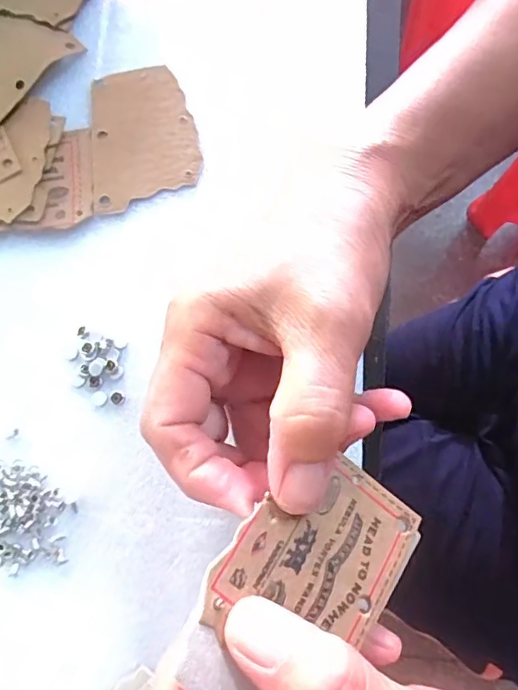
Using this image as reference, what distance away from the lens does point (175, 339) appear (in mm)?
178

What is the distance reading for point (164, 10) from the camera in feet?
0.97

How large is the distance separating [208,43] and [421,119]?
0.14 meters

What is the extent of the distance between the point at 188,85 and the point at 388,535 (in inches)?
9.33

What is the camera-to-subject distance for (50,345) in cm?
26.3

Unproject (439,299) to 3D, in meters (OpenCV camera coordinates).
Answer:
(0.338, -0.085, 1.009)

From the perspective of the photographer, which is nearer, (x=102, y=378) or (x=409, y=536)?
(x=409, y=536)

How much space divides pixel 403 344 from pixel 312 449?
0.986 feet

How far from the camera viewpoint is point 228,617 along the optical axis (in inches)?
6.03

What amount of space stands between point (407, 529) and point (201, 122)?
215 millimetres

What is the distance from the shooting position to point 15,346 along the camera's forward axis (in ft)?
0.87

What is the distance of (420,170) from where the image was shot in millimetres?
211

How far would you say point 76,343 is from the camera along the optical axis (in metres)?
0.26

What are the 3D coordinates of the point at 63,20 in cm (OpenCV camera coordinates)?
(-10.7, -17.7, 29.5)

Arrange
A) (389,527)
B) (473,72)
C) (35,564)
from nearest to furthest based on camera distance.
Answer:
(389,527) → (473,72) → (35,564)

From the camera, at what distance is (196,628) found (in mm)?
149

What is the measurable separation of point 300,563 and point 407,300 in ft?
2.90

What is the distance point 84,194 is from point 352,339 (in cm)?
17.7

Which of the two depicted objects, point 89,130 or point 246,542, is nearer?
point 246,542

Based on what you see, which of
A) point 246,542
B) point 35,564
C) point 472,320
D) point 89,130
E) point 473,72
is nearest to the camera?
point 246,542

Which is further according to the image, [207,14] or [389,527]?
[207,14]

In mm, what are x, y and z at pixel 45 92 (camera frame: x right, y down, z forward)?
(-114, -134, 287)

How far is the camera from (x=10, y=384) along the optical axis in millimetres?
261
